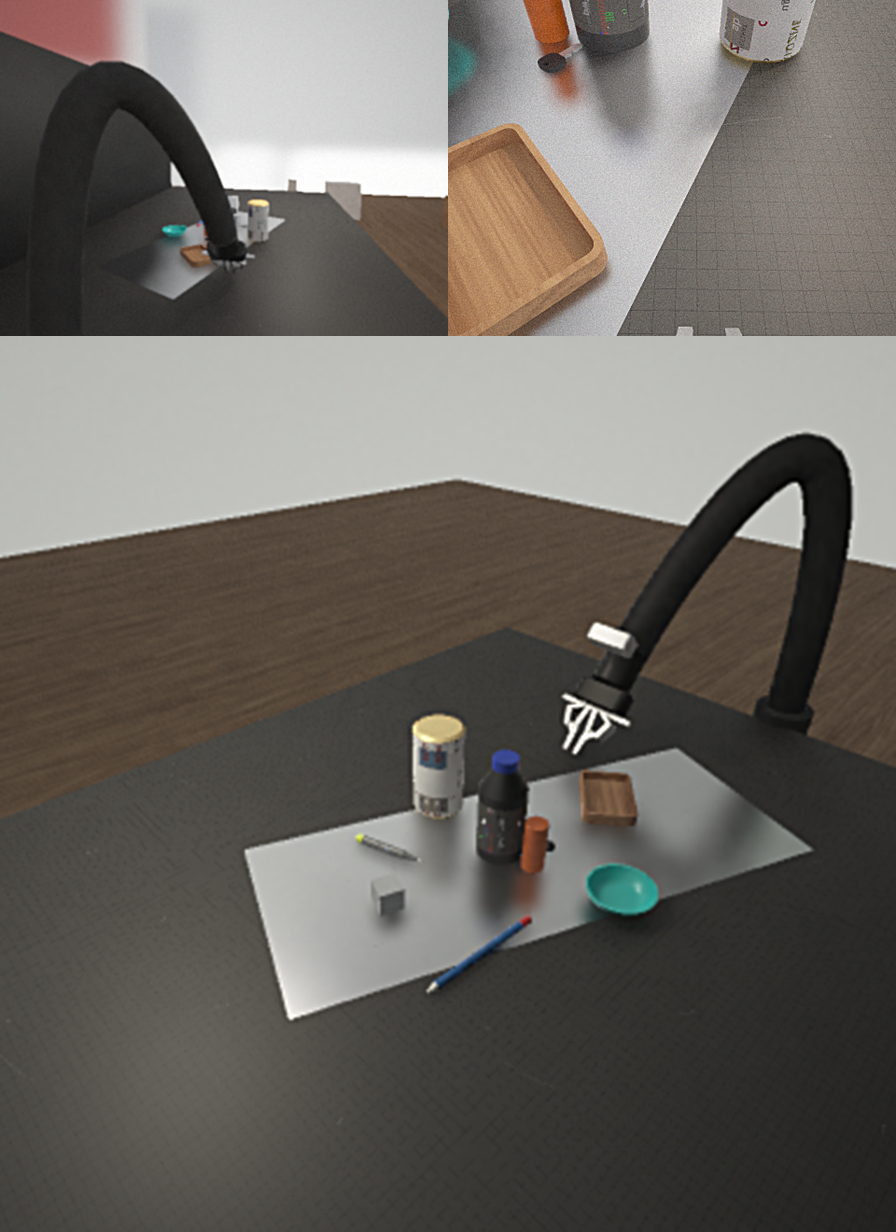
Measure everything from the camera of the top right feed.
> For this image, determine the depth of point (522, 195).
Approximately 199 mm.
> For this image, determine the depth of point (651, 200).
Approximately 200 mm.
> For this image, determine the depth of the key at (557, 59).
Approximately 275 mm.
> For this image, determine the depth of the tray at (492, 234).
Approximately 185 mm.
> For this image, determine the depth of point (515, 64).
Approximately 277 mm.
